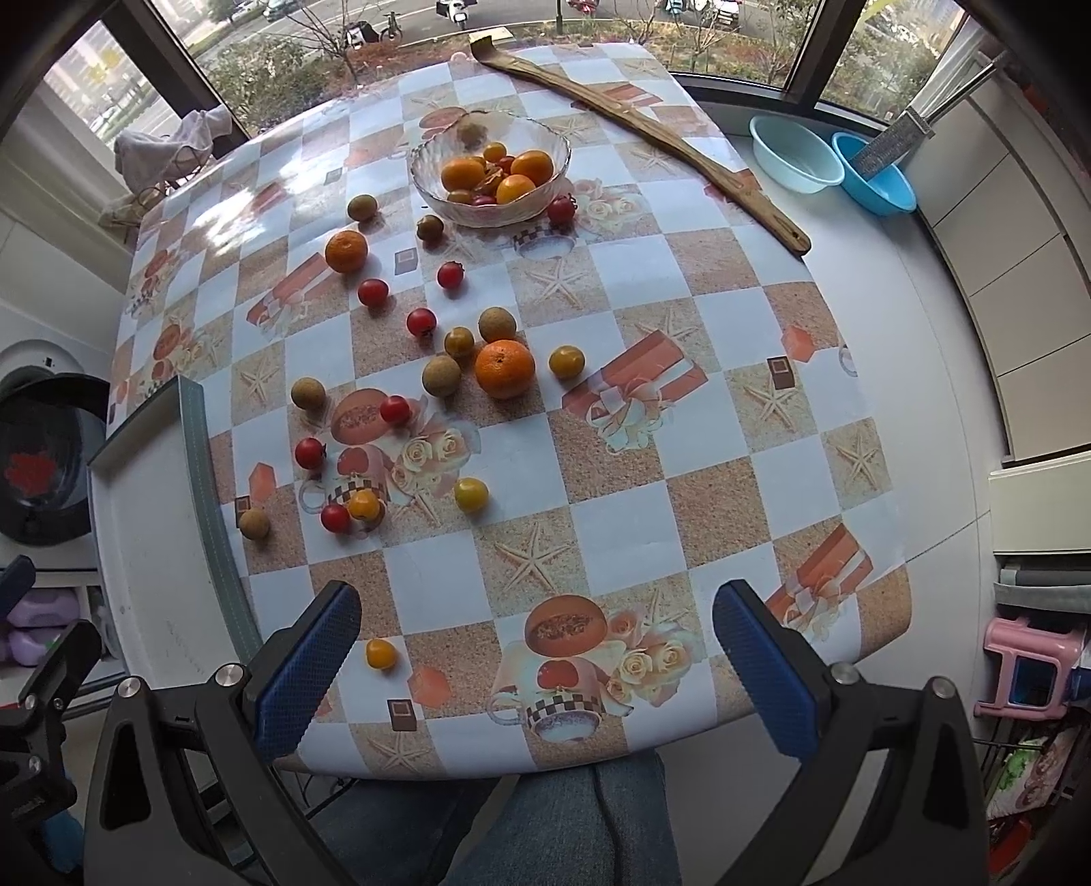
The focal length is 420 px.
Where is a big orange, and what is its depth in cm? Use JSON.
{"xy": [505, 364], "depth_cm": 25.3}
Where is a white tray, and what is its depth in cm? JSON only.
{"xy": [210, 632], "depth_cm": 26.4}
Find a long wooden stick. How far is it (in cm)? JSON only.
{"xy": [619, 115], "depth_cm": 30.1}
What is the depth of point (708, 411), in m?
0.273
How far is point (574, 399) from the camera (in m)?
0.279
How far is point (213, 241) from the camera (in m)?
0.330
